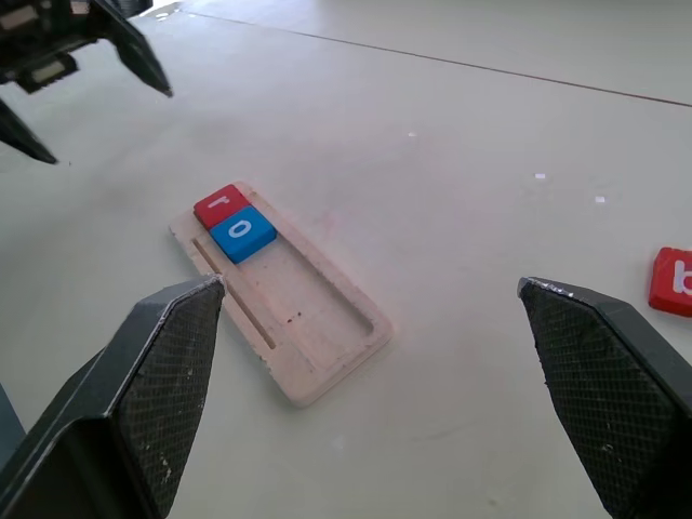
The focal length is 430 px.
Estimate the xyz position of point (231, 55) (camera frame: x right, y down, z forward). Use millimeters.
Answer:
(-124, -232, 485)

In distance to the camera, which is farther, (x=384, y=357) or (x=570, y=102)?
(x=570, y=102)

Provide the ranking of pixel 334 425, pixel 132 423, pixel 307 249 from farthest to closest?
1. pixel 307 249
2. pixel 334 425
3. pixel 132 423

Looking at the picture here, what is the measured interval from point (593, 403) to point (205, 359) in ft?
0.241

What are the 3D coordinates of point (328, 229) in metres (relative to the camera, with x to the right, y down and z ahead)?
(-0.008, -0.018, 0.263)

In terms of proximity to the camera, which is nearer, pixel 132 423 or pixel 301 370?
pixel 132 423

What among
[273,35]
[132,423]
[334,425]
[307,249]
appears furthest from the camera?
[273,35]

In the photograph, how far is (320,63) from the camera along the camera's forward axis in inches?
16.23

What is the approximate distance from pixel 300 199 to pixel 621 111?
211 mm

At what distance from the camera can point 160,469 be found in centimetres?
6.6

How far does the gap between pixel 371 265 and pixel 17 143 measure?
0.226 metres

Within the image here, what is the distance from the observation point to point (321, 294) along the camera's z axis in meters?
0.231

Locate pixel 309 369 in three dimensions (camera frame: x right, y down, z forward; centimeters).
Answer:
(-1.5, 5.3, 20.5)

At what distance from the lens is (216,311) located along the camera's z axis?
0.099 metres

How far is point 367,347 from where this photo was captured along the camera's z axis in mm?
205

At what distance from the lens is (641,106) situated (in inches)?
10.38

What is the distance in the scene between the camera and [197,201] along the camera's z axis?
1.030 feet

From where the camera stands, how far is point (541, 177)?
0.248m

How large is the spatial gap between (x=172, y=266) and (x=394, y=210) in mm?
147

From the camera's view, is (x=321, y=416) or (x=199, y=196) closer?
(x=321, y=416)

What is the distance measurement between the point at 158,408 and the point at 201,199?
9.68 inches

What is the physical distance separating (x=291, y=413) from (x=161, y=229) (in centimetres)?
17.6

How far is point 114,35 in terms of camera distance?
28.3cm
